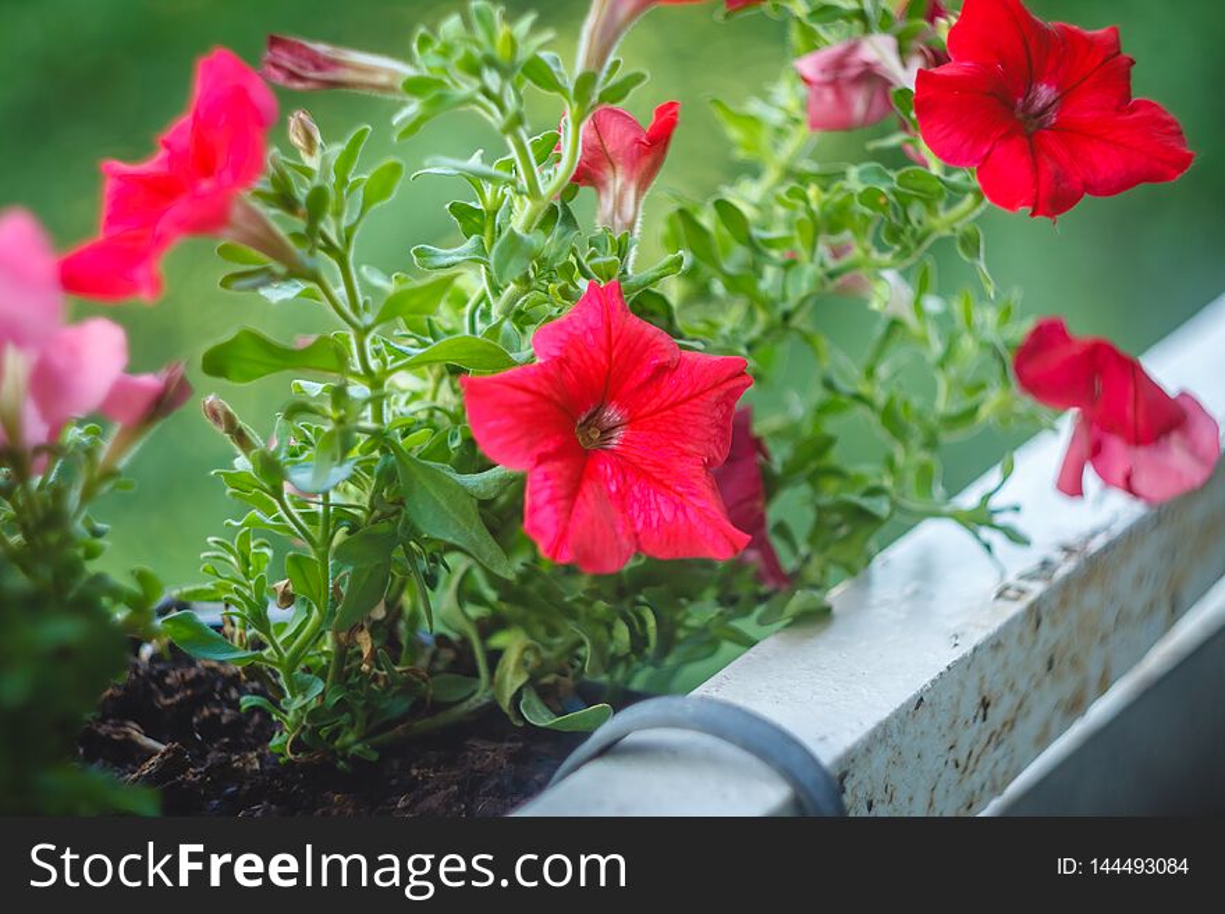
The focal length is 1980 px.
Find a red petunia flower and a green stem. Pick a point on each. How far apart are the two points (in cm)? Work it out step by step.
Red petunia flower: at (613, 438), depth ≈ 46.6 cm
Green stem: at (557, 175), depth ≈ 45.8 cm
Difference across the image ≈ 6.2 cm
Depth difference = 46.6 - 45.8 = 0.8 cm
Straight-line distance = √(difference across the image² + depth difference²) = √(6.2² + 0.8²) = 6.3 cm
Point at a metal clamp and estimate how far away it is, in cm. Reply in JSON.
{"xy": [725, 729], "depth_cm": 44.7}
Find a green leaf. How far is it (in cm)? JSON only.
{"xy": [269, 358], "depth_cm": 44.3}
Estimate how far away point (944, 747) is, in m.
0.517
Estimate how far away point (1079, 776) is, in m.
0.658
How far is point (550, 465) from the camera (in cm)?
44.5
